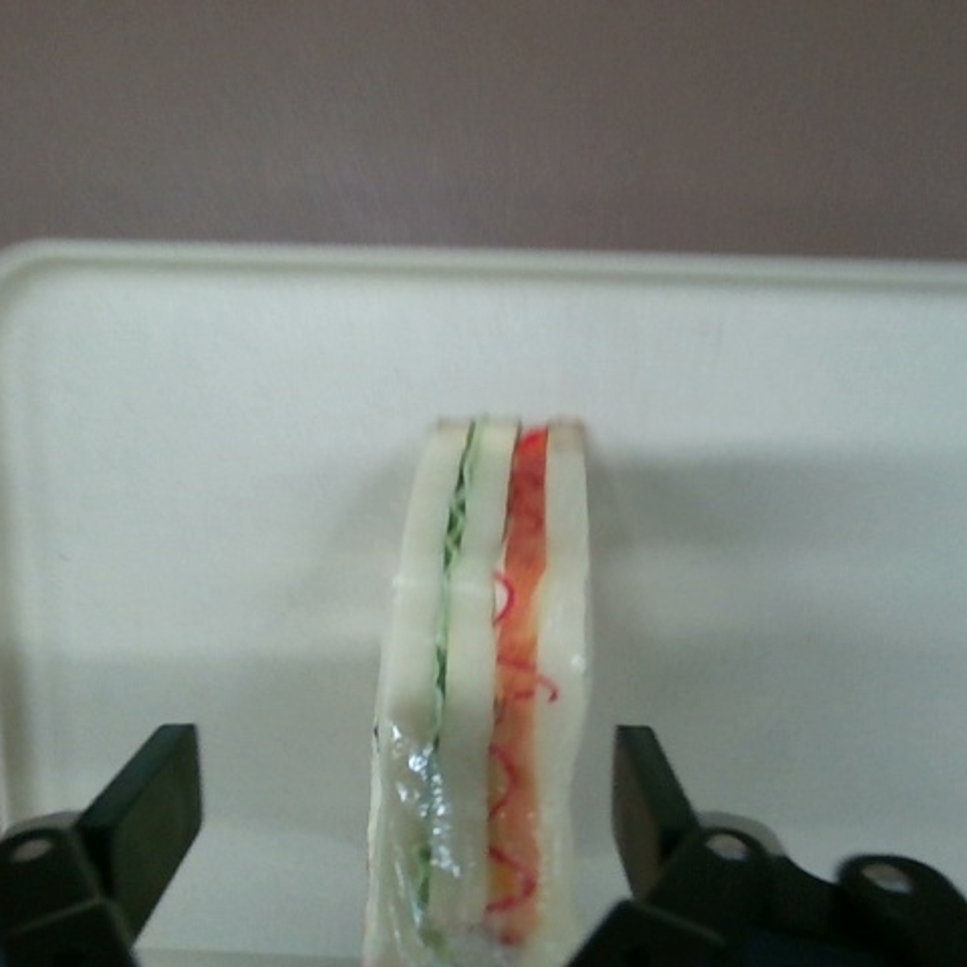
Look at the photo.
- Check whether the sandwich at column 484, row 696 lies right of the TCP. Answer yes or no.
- Yes.
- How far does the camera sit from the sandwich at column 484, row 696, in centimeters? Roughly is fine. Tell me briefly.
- That's 18 cm.
